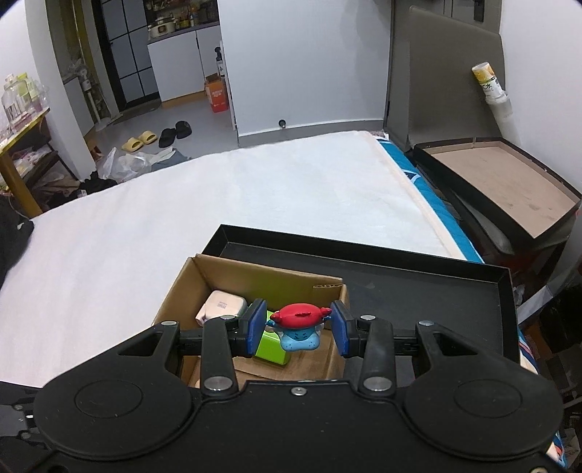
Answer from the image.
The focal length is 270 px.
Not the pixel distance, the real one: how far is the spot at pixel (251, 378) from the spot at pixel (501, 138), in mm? 927
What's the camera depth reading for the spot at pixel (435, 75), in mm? 576
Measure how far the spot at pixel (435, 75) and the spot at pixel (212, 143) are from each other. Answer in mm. 1396
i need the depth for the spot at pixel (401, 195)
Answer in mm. 447
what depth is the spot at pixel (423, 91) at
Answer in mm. 601
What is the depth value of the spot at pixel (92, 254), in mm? 417
